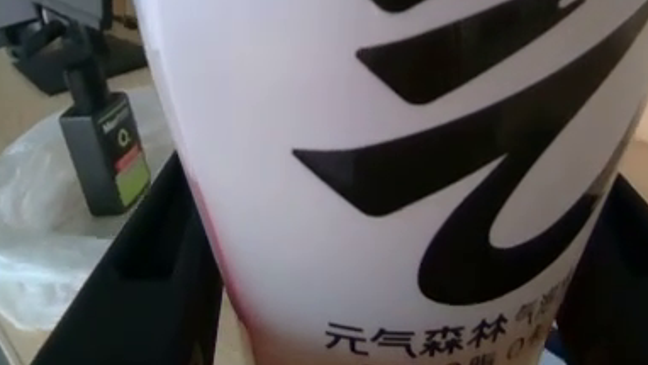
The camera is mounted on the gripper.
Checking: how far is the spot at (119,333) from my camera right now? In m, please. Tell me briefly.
About 0.074 metres from the camera.

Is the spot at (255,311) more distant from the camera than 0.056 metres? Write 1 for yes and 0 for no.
1

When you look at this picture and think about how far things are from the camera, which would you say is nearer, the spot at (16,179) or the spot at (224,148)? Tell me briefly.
It's the spot at (224,148).

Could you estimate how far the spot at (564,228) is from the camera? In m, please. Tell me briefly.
Around 0.072 metres.

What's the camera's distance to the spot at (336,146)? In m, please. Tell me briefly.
That's 0.060 metres.

